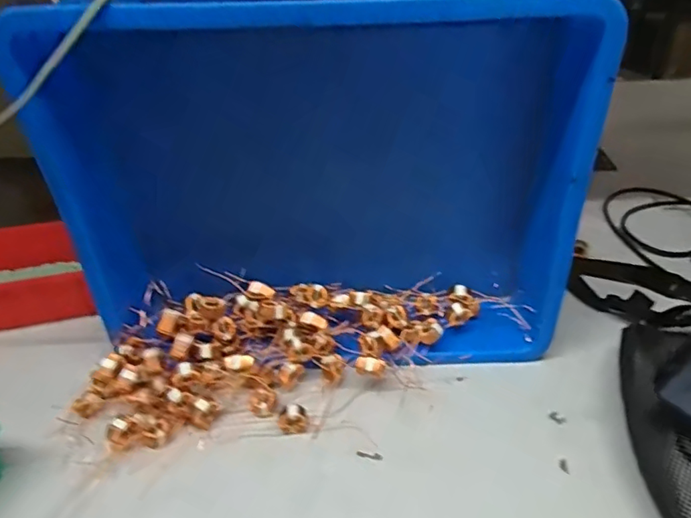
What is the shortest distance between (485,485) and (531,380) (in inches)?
4.84

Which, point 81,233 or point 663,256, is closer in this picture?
point 81,233

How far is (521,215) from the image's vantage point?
20.06 inches

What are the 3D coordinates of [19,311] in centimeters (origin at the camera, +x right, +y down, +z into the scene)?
(-36.6, 6.1, 60.3)

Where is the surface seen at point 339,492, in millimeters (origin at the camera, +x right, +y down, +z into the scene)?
(-5, 187, 408)

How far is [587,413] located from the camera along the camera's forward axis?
45.3 centimetres

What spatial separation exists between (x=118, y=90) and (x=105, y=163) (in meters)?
0.065

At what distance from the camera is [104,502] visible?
41.1 centimetres

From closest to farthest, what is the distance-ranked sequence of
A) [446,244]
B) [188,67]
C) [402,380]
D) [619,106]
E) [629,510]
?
[629,510] → [188,67] → [402,380] → [446,244] → [619,106]

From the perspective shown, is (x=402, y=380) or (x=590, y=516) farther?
(x=402, y=380)

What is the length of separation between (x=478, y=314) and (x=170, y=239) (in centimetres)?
31.7

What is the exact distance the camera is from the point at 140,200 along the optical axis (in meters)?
0.485

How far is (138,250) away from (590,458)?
0.444 m

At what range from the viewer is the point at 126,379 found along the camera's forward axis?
1.542 ft

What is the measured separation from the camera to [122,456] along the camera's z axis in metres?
0.440

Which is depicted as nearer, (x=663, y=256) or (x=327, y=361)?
(x=327, y=361)

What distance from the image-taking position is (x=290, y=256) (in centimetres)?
57.6

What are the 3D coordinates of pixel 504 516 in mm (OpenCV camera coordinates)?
(122, 198, 386)

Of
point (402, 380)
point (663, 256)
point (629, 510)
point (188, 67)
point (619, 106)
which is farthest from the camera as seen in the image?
point (619, 106)

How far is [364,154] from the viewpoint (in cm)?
54.1

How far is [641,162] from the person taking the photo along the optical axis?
1.282m

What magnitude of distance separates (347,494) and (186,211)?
302mm
